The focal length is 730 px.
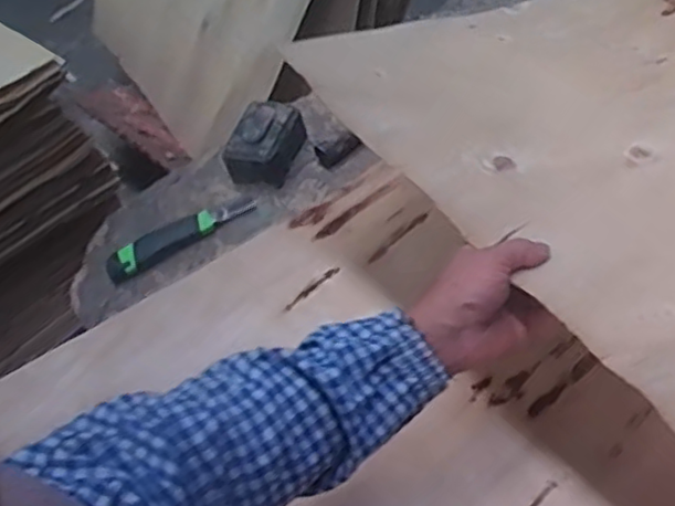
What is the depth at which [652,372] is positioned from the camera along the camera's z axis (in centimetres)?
47.8

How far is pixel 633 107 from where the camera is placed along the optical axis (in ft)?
2.340

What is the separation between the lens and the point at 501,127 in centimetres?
65.9

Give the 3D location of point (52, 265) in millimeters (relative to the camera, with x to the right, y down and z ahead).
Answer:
(-541, 24, 1410)

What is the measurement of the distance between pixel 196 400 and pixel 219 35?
1344 mm

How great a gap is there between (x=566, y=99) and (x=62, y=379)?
548 mm

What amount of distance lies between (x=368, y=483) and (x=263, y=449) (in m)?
0.185

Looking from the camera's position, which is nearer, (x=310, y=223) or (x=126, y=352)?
(x=126, y=352)

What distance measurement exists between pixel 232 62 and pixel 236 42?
0.047m

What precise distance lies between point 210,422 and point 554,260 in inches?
11.01

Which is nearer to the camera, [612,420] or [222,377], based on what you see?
[222,377]

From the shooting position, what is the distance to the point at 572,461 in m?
0.609

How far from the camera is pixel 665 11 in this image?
2.853 feet

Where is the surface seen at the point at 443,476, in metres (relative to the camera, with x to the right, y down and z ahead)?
(0.089, 0.187, 0.611)

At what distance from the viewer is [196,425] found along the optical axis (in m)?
0.442

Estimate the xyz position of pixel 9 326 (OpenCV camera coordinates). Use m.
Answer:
(-0.643, 0.144, 1.459)

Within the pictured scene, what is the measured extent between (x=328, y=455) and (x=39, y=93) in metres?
0.964

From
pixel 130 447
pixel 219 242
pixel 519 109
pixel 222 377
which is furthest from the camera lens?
pixel 219 242

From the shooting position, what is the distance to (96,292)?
89.3 centimetres

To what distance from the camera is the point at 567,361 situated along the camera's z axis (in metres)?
0.666

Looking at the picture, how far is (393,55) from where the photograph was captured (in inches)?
27.42

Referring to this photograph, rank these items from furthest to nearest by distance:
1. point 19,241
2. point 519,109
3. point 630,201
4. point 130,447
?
point 19,241 → point 519,109 → point 630,201 → point 130,447

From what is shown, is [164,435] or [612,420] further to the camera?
[612,420]
